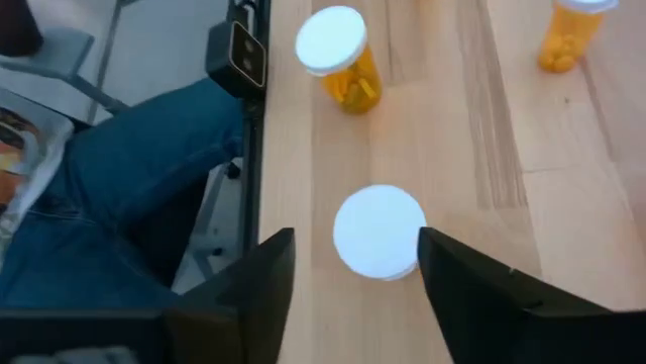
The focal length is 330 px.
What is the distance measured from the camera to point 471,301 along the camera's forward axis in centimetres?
7.3

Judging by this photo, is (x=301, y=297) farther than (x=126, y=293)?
No

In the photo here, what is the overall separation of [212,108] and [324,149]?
0.420 metres

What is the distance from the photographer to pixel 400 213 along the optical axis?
15.4 cm

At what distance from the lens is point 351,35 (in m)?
0.193

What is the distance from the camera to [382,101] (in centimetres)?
24.7

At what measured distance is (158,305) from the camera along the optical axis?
56.3 centimetres

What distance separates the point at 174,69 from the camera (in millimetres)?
1674

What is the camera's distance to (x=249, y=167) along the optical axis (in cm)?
27.8

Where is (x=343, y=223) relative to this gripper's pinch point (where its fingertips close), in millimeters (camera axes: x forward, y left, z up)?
(53, 1, -1)

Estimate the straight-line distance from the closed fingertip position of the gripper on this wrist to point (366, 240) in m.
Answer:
0.048

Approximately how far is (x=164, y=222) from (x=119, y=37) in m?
1.823

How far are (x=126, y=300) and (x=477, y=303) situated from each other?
0.624 meters

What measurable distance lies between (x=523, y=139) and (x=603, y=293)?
0.308 ft

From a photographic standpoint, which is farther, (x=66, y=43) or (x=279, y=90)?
(x=66, y=43)

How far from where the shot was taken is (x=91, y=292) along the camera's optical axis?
0.534m

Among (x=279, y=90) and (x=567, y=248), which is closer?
(x=567, y=248)

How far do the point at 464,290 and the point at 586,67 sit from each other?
204 mm

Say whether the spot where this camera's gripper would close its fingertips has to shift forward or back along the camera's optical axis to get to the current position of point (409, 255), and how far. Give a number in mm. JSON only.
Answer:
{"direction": "forward", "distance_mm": 37}

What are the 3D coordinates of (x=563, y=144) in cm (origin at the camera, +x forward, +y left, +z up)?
(19.4, -14.3, 2.4)

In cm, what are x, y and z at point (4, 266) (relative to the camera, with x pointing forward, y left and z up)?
(50.8, 50.1, -12.9)

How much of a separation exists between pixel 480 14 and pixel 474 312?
0.238m

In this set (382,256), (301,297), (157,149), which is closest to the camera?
(382,256)

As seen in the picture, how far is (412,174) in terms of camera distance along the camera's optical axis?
223mm

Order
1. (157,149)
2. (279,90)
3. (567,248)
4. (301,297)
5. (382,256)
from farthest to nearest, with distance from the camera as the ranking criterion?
(157,149) > (279,90) > (301,297) > (567,248) > (382,256)

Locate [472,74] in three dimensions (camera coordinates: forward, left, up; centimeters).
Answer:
(22.6, -10.3, 7.6)

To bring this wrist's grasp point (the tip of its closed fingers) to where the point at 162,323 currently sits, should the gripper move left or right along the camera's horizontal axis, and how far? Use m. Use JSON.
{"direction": "left", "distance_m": 0.028}
